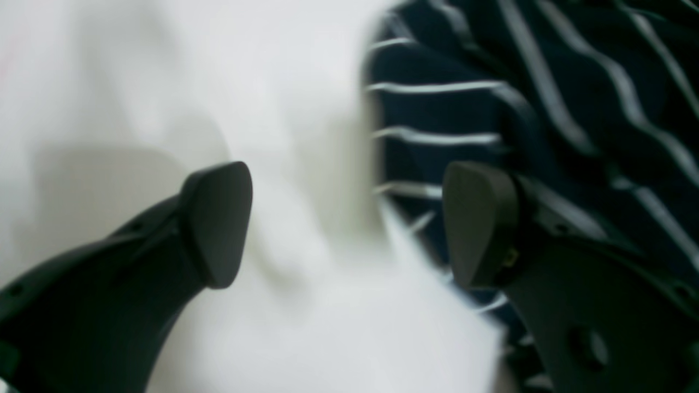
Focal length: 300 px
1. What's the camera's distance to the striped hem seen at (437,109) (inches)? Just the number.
5.9
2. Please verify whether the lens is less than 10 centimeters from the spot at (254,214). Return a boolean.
false
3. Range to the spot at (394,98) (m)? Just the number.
0.163
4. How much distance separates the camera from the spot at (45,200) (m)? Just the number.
0.140
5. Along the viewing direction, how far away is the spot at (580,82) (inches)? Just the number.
7.4
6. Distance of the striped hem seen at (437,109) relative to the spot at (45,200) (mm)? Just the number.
196
